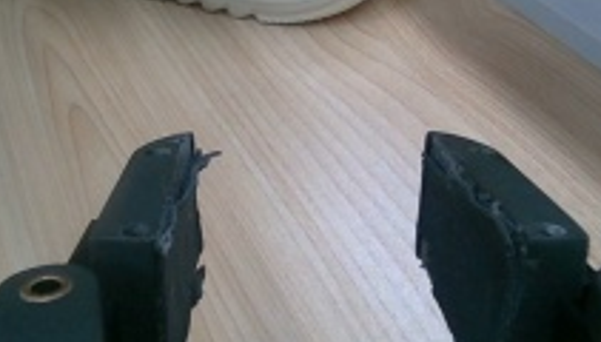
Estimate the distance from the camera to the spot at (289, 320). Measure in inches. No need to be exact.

Around 8 in.

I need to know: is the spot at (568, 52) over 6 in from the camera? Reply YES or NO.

YES.

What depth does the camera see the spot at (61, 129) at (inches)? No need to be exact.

Around 11 in.

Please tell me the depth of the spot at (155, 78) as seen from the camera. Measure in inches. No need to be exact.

Around 11 in.

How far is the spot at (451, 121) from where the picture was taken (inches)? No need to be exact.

Around 9 in.

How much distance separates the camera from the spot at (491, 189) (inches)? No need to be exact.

Around 3 in.

